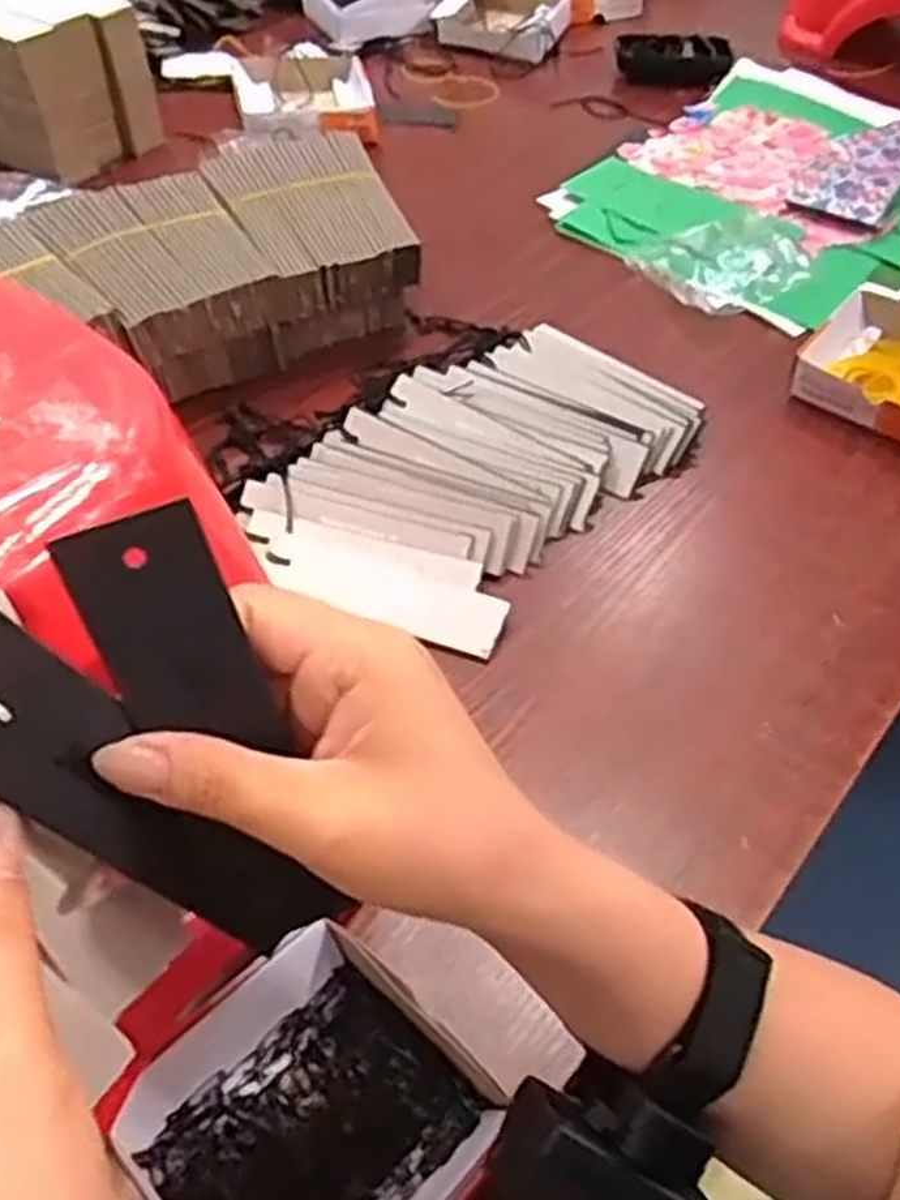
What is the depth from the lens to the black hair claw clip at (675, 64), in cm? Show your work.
Opposite edges: (615, 60), (734, 61)
Physical size parallel to the image plane ≈ 11.6 cm
Size in the image = √((734 - 615)² + (61 - 60)²) = 119 px
Focal length ≈ 1040 px
Distance from the camera = focal length · physical size / size in the image = 1040 · 11.6 / 119 = 101.4 cm
